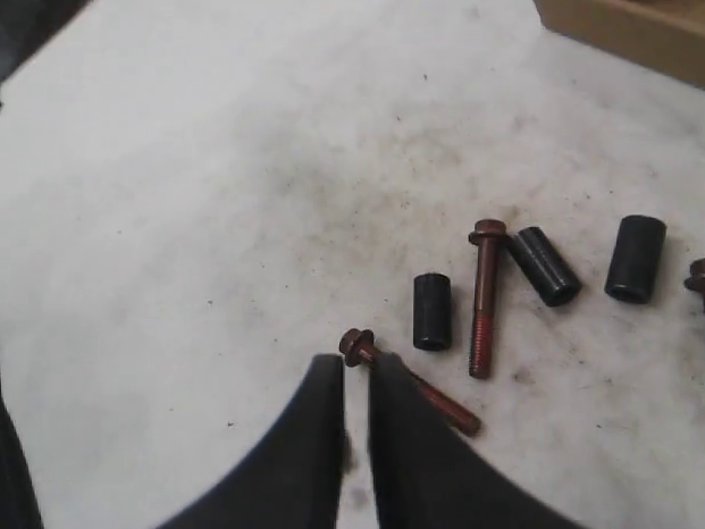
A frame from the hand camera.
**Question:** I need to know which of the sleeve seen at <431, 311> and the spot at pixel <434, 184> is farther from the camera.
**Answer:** the spot at pixel <434, 184>

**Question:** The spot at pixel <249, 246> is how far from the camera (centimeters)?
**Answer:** 35.1 centimeters

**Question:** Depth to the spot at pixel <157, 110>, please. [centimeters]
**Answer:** 46.9 centimeters

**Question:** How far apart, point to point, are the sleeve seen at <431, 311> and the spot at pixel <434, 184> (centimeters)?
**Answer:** 8.2 centimeters

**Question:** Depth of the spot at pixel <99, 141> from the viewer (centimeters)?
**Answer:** 48.9 centimeters

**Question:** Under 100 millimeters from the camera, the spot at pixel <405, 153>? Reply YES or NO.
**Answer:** NO

